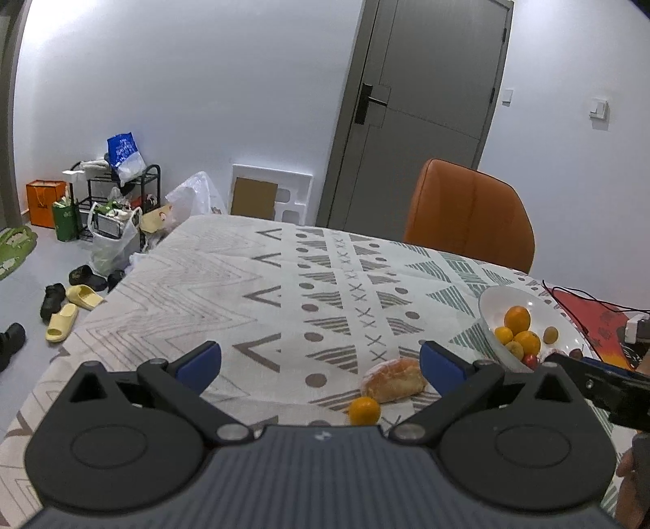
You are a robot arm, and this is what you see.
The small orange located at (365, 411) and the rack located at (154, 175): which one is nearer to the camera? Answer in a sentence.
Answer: Of the two, the small orange located at (365, 411) and the rack located at (154, 175), the one nearest the camera is the small orange.
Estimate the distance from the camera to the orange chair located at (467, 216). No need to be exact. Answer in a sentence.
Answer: The orange chair located at (467, 216) is at a depth of 31 inches.
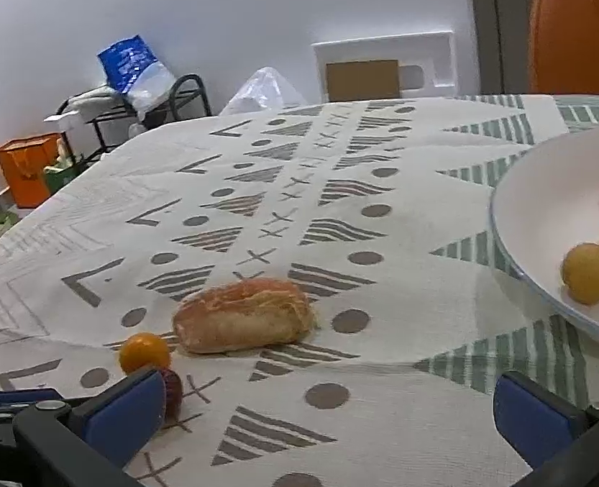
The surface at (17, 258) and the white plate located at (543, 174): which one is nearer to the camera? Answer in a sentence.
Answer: Of the two, the surface at (17, 258) and the white plate located at (543, 174), the one nearest the camera is the white plate located at (543, 174).
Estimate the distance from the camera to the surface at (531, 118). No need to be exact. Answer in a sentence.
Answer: The surface at (531, 118) is at a depth of 16 inches.
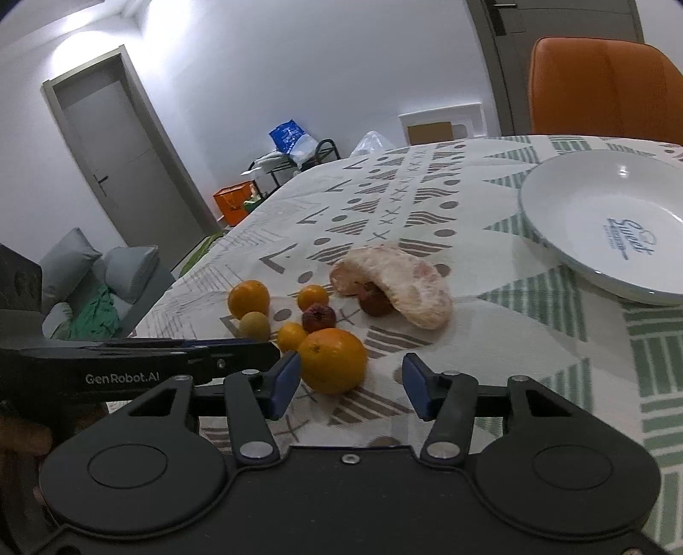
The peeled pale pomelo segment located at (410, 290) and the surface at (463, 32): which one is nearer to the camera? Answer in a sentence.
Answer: Of the two, the peeled pale pomelo segment located at (410, 290) and the surface at (463, 32), the one nearest the camera is the peeled pale pomelo segment located at (410, 290).
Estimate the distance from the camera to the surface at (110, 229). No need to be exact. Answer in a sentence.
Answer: The surface at (110, 229) is at a depth of 73 inches.
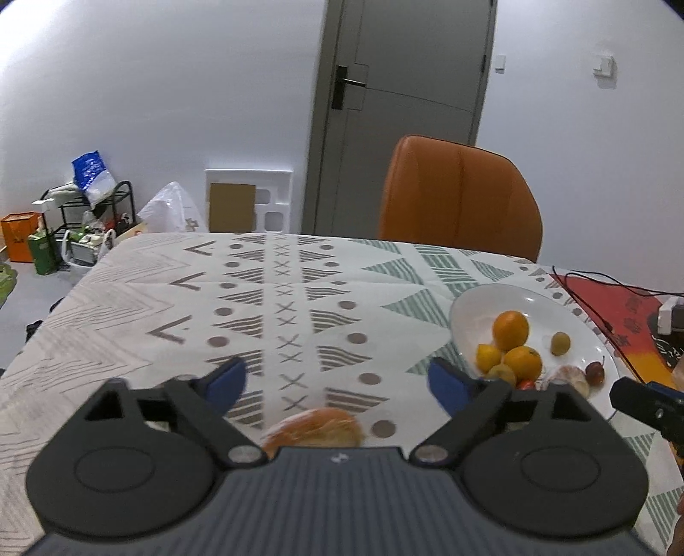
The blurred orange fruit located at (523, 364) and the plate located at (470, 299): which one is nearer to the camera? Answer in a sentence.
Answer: Of the two, the blurred orange fruit located at (523, 364) and the plate located at (470, 299), the one nearest the camera is the blurred orange fruit.
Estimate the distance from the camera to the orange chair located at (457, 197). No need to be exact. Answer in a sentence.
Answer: The orange chair located at (457, 197) is at a depth of 28 inches.
